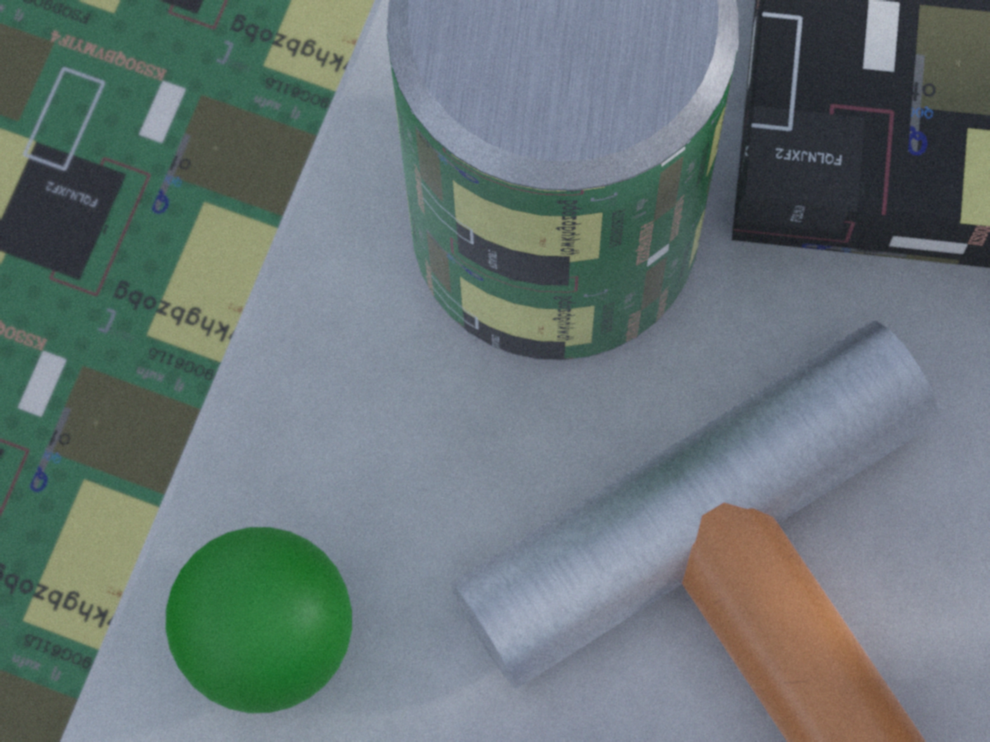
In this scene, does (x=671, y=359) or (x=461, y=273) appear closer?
(x=461, y=273)

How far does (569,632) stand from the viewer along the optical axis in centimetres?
56.4

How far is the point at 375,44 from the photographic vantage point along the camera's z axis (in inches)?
24.55

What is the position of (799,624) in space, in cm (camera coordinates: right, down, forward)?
(6.4, 5.3, 55.9)

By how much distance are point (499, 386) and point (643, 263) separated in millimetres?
67

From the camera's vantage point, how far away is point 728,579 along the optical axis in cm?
56.3

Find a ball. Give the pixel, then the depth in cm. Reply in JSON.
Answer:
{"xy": [258, 620], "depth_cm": 54.6}

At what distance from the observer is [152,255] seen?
156.0 cm

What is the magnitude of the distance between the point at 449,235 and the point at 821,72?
10.2 centimetres

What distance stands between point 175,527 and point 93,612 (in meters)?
0.928

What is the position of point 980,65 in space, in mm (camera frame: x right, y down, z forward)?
(108, -68, 589)

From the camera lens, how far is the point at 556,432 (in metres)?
0.597

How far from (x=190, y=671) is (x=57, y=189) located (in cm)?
104.9

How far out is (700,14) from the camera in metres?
0.493

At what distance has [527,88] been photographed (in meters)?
0.489

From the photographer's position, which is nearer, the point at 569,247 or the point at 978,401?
the point at 569,247

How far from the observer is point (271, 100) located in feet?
5.202

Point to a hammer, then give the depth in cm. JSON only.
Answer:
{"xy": [725, 544], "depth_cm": 56.4}

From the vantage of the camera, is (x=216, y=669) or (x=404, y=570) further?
(x=404, y=570)
